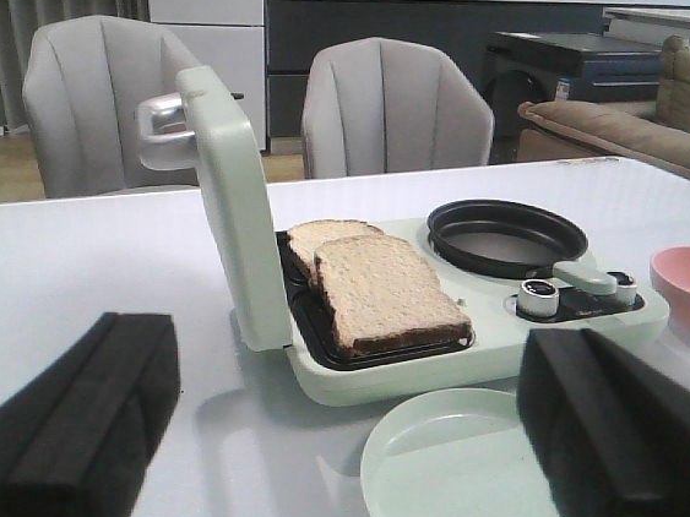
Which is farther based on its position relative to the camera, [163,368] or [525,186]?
[525,186]

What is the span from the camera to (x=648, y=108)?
2.048 m

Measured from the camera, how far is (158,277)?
26.56 inches

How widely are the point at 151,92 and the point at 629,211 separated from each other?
126.9cm

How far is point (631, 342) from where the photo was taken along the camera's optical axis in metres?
0.526

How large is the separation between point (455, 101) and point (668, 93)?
2.774 ft

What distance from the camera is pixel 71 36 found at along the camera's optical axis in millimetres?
1540

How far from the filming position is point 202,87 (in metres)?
0.450

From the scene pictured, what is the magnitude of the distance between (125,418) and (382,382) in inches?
14.91

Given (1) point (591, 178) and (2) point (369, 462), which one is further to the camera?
(1) point (591, 178)

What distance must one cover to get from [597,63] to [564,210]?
4.596 feet

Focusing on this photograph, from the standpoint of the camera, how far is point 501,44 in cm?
238.8

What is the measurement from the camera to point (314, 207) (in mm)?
871

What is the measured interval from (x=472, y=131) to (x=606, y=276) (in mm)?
982

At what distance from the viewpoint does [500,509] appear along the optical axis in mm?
407

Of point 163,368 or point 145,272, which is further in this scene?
point 145,272

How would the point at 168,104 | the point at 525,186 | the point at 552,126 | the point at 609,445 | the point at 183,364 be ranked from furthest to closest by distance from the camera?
the point at 552,126, the point at 525,186, the point at 183,364, the point at 168,104, the point at 609,445

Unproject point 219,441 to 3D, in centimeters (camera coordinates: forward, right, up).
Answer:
(45.5, -9.2, -13.4)

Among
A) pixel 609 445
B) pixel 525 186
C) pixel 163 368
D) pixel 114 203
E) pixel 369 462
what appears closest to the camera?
pixel 609 445

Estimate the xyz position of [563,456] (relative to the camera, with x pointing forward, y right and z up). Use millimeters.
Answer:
(91, 32, -29)

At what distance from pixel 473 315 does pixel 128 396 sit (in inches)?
17.74

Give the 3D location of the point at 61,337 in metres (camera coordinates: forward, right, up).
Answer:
(0.567, -0.261, -0.072)

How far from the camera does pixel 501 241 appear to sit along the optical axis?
0.661 meters
